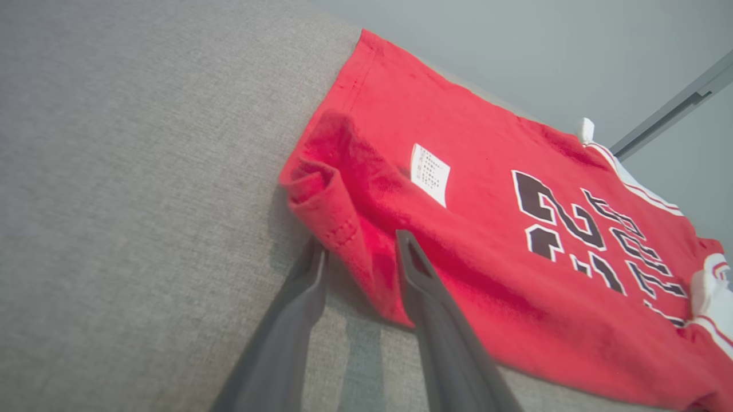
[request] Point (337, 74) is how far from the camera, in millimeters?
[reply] about 212 mm
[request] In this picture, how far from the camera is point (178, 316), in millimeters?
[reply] about 91 mm
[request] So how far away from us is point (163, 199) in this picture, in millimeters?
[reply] about 109 mm
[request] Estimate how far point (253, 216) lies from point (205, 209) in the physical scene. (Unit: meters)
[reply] about 0.019 m
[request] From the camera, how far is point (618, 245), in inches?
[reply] about 8.1 in
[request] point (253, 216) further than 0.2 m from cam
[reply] no
